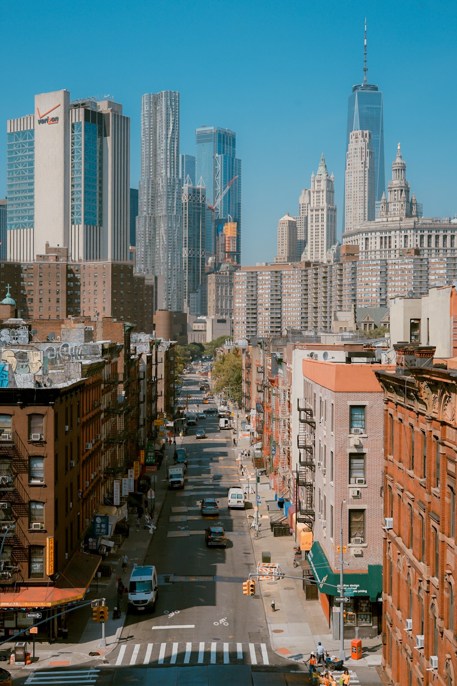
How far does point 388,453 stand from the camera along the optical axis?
37.8 meters

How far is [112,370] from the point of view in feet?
234

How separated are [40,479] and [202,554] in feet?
70.4

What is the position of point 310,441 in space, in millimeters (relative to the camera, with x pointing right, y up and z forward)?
(5502, -6612, 55812)

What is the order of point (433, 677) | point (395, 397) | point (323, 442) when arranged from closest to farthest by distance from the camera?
point (433, 677)
point (395, 397)
point (323, 442)

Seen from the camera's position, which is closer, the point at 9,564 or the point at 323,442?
the point at 9,564

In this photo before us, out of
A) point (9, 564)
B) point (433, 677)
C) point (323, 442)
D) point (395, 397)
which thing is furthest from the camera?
point (323, 442)

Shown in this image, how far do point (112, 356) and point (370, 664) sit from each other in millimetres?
36972

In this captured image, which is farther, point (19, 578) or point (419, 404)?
point (19, 578)

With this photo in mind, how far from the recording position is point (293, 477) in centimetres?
6631

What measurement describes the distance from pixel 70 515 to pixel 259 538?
22.2 meters

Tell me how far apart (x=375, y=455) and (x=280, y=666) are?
1182cm

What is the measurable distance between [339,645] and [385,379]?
47.9 feet

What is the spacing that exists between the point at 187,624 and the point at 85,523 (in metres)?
11.8

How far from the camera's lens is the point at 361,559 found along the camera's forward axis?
4366 cm

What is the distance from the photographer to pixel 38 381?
45500 mm

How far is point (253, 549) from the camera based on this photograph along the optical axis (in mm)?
61844

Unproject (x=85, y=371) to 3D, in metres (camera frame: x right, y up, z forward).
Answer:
(-9.05, -1.81, 52.44)

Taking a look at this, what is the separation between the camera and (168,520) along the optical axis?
72625 millimetres

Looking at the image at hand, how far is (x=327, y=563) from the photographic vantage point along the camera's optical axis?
4541 centimetres

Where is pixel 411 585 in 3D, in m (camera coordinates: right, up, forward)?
(7.15, -9.48, 32.34)

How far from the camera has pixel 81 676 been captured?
38125 millimetres

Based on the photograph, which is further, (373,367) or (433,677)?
(373,367)
